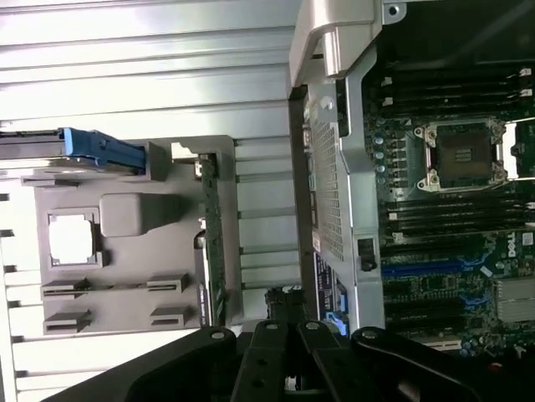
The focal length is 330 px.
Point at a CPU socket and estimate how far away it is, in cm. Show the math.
Position in the image: (463, 157)
Edge pixels: (424, 158), (502, 153)
Size in the image = √((502 - 424)² + (158 - 153)²) = 78 px
Actual size ≈ 8.3 cm
Distance from the camera = focal length × actual size / size in the image = 330 × 8.3 / 78 = 35.1 cm
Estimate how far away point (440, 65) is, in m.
0.338
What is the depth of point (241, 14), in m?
0.355
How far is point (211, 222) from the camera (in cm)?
29.2
